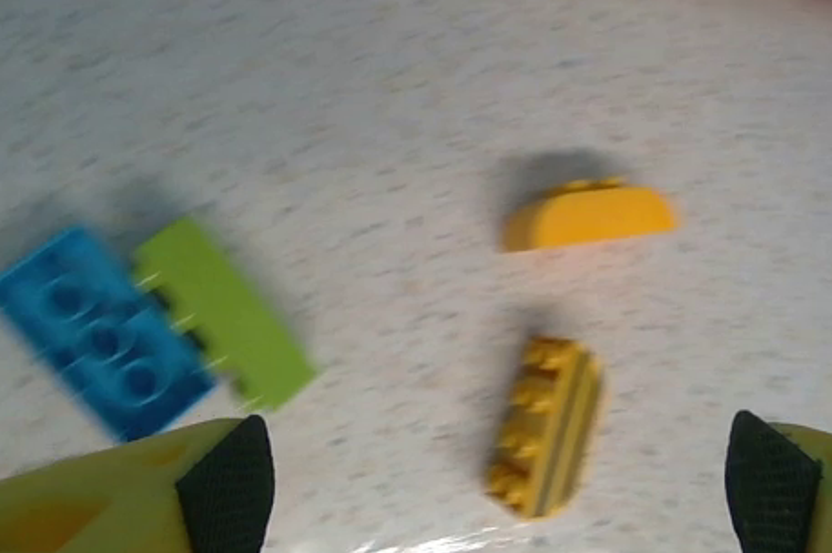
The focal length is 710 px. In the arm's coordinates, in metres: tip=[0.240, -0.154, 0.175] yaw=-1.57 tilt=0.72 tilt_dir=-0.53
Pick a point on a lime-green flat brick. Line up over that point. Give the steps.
Lime-green flat brick: pixel (223, 308)
Going straight down, the gripper lands at: (322, 362)
Offset right in the image: about -0.030 m
Offset up in the image: about 0.016 m
Image right, in the arm's axes = (cos(yaw), sin(yaw)) = (cos(-1.57), sin(-1.57)) = (0.001, -1.000)
Image up, in the arm's axes = (-sin(yaw), cos(yaw)) = (1.000, 0.001)
Move = offset right * image right + offset up * image up = -0.030 * (0.001, -1.000) + 0.016 * (1.000, 0.001) = (0.016, 0.030) m
Target = tip + move = (0.240, -0.154) + (0.016, 0.030) = (0.256, -0.124) m
Distance to move = sqrt(0.016^2 + 0.030^2) = 0.034 m
Already lined up (within 0.02 m)? 0.034 >= 0.02, so no
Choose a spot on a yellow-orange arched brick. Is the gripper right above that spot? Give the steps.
Yellow-orange arched brick: pixel (587, 213)
Going straight down, the gripper lands at: (322, 362)
Offset right in the image: about 0.094 m
Offset up in the image: about 0.051 m
Image right, in the arm's axes = (cos(yaw), sin(yaw)) = (cos(-1.57), sin(-1.57)) = (0.001, -1.000)
Image up, in the arm's axes = (-sin(yaw), cos(yaw)) = (1.000, 0.001)
Move = offset right * image right + offset up * image up = 0.094 * (0.001, -1.000) + 0.051 * (1.000, 0.001) = (0.051, -0.094) m
Target = tip + move = (0.240, -0.154) + (0.051, -0.094) = (0.291, -0.248) m
Distance to move = sqrt(0.051^2 + (-0.094)^2) = 0.107 m
Lined up (within 0.02 m)? 0.107 >= 0.02, so no
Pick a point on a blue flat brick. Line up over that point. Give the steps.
Blue flat brick: pixel (95, 330)
Going straight down, the gripper lands at: (322, 362)
Offset right in the image: about -0.064 m
Offset up in the image: about 0.010 m
Image right, in the arm's axes = (cos(yaw), sin(yaw)) = (cos(-1.57), sin(-1.57)) = (0.001, -1.000)
Image up, in the arm's axes = (-sin(yaw), cos(yaw)) = (1.000, 0.001)
Move = offset right * image right + offset up * image up = -0.064 * (0.001, -1.000) + 0.010 * (1.000, 0.001) = (0.010, 0.064) m
Target = tip + move = (0.240, -0.154) + (0.010, 0.064) = (0.250, -0.090) m
Distance to move = sqrt(0.010^2 + 0.064^2) = 0.065 m
Already lined up (within 0.02 m)? 0.065 >= 0.02, so no
